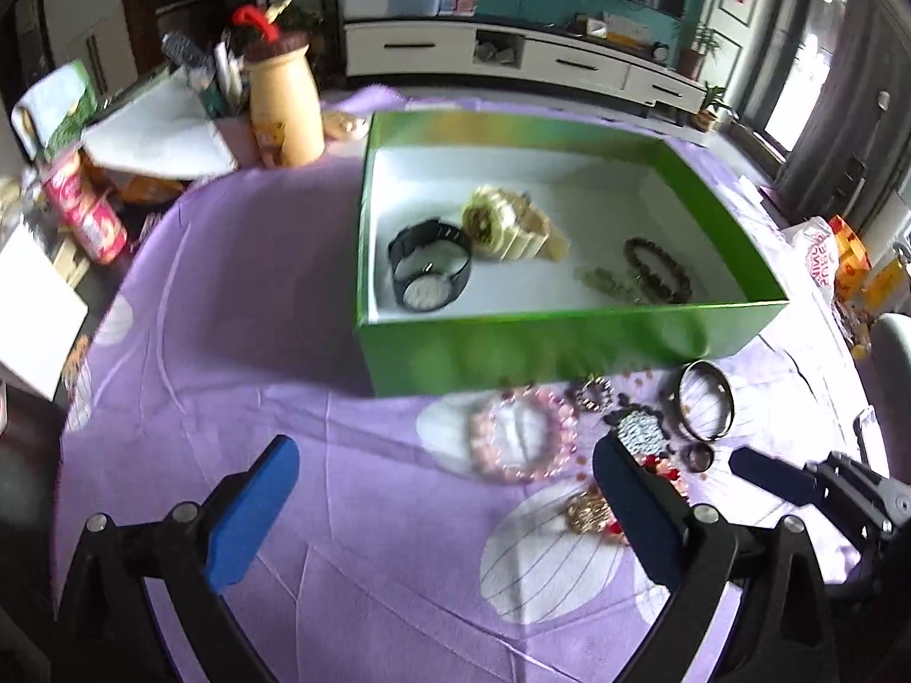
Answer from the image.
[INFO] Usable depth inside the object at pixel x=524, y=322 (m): 0.07
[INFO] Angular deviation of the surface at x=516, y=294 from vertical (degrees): 89
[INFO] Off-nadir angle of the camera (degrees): 32
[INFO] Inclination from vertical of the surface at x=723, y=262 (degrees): 1
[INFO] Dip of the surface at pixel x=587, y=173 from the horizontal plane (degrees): 87
